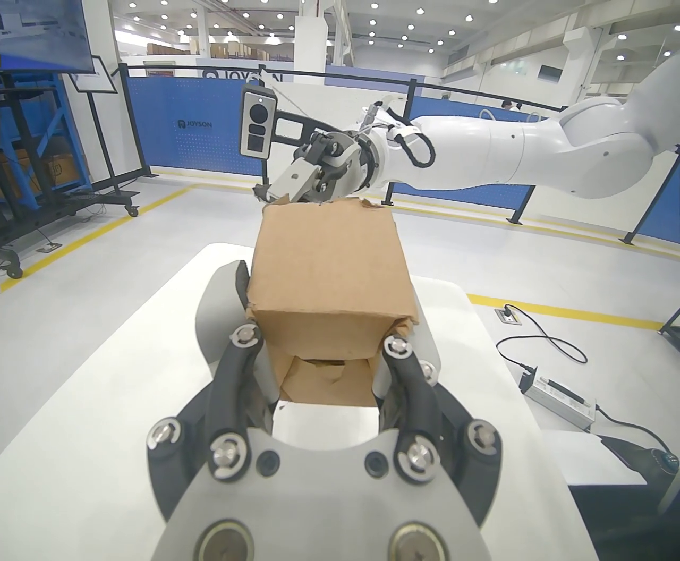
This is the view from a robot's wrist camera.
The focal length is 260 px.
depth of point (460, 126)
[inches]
It's roughly 11.2 inches from the lens.
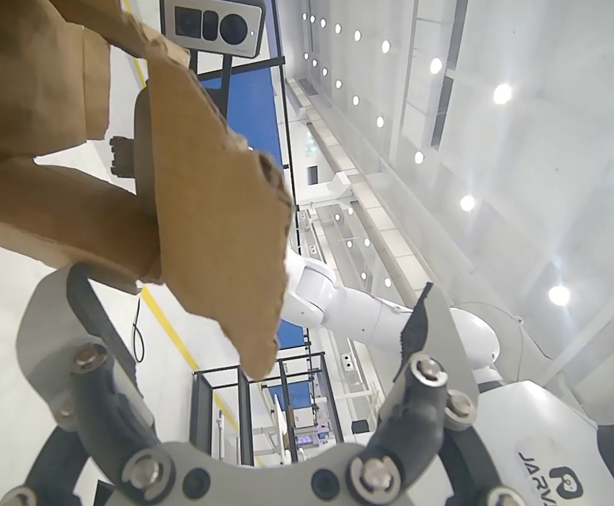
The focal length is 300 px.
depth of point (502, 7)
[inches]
It's roughly 153.9 inches from the lens.
